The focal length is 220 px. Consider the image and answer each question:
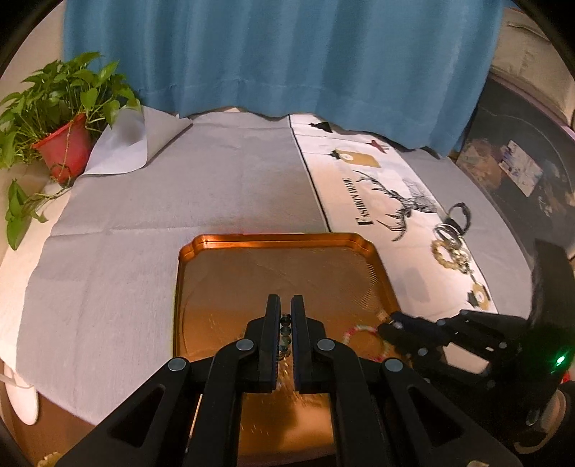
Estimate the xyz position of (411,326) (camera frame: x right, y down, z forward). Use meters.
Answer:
(0.104, 0.068, 0.153)

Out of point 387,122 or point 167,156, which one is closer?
point 167,156

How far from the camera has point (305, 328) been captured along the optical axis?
0.085 meters

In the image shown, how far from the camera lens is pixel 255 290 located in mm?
244

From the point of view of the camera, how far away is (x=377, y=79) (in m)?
0.416

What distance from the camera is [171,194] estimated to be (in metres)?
0.322

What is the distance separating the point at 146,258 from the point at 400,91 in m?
0.682

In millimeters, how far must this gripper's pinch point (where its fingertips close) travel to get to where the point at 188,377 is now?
81

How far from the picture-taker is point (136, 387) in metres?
0.151

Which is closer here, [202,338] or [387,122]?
[202,338]

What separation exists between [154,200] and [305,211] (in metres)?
0.245

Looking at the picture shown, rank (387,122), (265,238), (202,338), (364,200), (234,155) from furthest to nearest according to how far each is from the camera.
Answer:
1. (387,122)
2. (234,155)
3. (364,200)
4. (265,238)
5. (202,338)

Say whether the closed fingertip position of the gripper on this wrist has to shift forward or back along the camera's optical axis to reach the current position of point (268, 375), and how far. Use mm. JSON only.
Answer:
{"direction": "back", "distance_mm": 69}

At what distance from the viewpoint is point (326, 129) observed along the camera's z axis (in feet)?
1.844

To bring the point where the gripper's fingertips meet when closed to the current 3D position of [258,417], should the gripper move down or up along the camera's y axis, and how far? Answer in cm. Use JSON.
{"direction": "down", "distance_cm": 12.8}

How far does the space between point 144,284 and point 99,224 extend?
16.0 cm

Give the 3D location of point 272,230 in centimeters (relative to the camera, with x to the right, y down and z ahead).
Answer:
(-1.9, -1.9, 30.4)

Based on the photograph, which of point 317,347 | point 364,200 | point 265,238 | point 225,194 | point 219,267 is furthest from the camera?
point 364,200

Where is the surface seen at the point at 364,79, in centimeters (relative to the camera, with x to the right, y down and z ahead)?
(19.4, -40.8, 41.3)

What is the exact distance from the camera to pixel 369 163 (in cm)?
47.3

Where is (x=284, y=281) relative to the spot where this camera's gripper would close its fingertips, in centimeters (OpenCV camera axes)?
(-0.2, 0.9, 12.6)

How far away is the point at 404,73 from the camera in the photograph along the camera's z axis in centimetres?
39.0

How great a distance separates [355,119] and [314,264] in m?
0.454

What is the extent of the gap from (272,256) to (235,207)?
0.102 m

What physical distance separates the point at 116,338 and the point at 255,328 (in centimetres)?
20.9

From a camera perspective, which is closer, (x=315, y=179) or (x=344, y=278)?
(x=344, y=278)

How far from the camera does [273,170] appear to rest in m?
0.395
